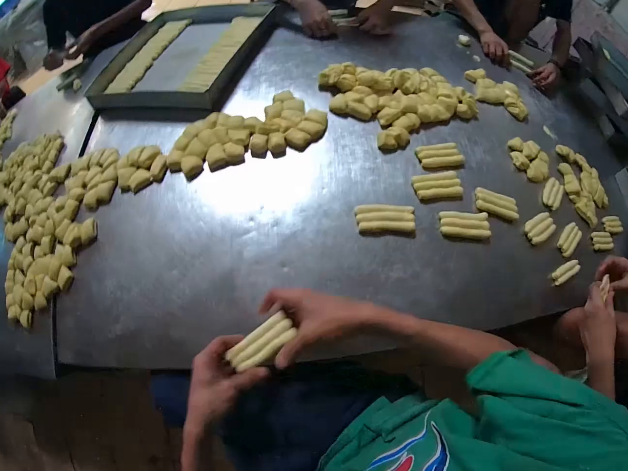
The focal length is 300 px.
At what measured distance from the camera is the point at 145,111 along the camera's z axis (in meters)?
0.558

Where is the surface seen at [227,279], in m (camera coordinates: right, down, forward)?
(-0.135, 0.066, 0.449)

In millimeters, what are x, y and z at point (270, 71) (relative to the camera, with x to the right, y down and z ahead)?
(-115, -380, 621)

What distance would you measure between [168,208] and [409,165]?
1.462 feet

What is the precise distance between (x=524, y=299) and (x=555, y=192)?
0.278 metres

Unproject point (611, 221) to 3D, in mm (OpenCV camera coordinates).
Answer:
(770, -63, 496)

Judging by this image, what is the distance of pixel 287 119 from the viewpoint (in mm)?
543

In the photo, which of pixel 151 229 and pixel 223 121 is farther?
pixel 223 121

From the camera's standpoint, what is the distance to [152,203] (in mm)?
492

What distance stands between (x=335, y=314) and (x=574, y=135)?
874mm

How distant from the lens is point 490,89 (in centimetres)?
60.4

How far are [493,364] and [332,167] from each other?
41.1 centimetres

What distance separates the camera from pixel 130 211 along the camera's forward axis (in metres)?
0.485

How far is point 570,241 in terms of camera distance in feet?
1.557

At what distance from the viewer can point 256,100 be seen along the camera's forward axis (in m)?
0.581

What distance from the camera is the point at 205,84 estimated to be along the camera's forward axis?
1.765ft

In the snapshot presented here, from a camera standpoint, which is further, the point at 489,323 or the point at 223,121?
the point at 223,121

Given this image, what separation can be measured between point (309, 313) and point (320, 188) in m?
0.245

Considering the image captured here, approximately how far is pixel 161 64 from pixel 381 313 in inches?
30.49

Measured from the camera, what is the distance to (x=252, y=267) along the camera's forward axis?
1.506ft
